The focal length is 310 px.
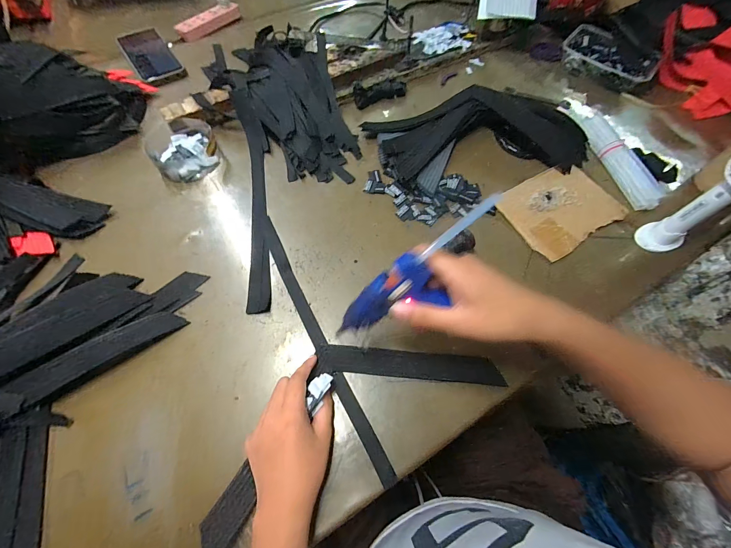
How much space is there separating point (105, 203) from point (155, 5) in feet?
2.186

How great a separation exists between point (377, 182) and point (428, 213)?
9.4cm

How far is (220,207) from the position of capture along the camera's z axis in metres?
0.462

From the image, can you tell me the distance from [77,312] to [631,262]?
807 mm

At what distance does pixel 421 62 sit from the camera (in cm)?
61.0

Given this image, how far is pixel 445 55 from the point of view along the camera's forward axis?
0.631m

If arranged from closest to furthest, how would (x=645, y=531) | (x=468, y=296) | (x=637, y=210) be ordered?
(x=468, y=296) < (x=637, y=210) < (x=645, y=531)

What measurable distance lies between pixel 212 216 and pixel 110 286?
15.2cm

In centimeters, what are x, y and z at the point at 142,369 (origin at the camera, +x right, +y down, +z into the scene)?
(-25.8, 11.1, 36.1)

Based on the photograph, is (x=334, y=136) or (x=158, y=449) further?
(x=334, y=136)

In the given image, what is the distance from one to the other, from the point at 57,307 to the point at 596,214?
0.729 m

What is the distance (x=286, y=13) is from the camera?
0.736 metres

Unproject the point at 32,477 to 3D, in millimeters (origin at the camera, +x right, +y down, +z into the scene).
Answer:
(-333, 204, 313)

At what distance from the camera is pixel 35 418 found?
32.7cm

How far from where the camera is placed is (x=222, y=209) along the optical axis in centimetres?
46.0

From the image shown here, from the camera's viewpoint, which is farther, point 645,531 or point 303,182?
point 645,531

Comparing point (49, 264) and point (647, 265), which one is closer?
point (49, 264)

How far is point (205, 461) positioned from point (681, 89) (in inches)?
40.14

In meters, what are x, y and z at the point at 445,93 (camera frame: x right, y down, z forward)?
(0.160, -0.361, 0.623)

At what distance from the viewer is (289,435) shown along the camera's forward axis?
28.7 centimetres

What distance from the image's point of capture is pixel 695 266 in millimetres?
469

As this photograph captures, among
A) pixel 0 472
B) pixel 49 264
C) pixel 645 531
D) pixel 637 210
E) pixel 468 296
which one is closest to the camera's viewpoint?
pixel 468 296

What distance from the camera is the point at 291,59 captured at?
0.530 metres
